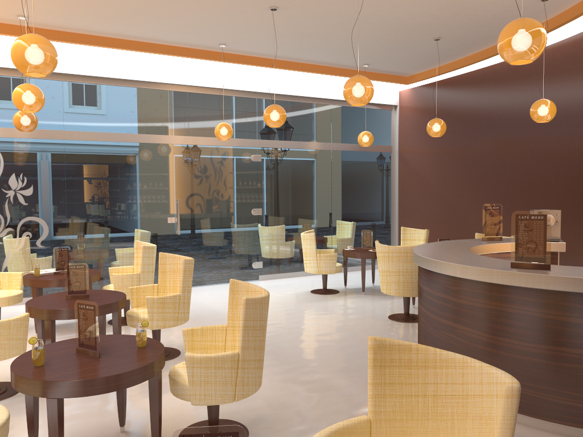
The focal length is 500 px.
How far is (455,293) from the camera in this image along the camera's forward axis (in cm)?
397

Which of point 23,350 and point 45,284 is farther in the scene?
point 45,284

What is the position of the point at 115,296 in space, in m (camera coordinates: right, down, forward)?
(-1.69, 0.75, 4.85)

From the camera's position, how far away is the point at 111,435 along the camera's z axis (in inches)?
137

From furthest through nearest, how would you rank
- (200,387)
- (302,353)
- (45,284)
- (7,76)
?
(7,76)
(45,284)
(302,353)
(200,387)

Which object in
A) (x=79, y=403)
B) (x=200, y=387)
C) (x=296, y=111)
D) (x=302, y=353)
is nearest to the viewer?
(x=200, y=387)

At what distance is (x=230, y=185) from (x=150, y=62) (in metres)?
2.46

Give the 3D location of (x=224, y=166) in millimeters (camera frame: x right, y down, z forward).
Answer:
(-1203, -936, 9076)

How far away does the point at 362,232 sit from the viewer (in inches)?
338

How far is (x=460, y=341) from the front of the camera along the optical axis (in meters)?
3.93

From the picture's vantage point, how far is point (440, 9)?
21.4 feet

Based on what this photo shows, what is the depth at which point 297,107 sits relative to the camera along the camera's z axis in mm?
9737

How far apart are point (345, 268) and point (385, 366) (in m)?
6.45

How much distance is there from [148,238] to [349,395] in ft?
17.5

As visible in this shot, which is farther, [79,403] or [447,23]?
[447,23]

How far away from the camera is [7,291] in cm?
624

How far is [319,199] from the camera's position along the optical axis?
1006 centimetres

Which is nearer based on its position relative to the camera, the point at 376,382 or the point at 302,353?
the point at 376,382

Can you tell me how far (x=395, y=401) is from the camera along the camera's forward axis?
7.22ft

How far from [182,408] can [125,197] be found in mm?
5087

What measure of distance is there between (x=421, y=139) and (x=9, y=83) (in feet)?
24.1

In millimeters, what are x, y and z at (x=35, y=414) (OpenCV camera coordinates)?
(-1597, 1221, 3144)

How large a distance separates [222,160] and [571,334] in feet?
22.1
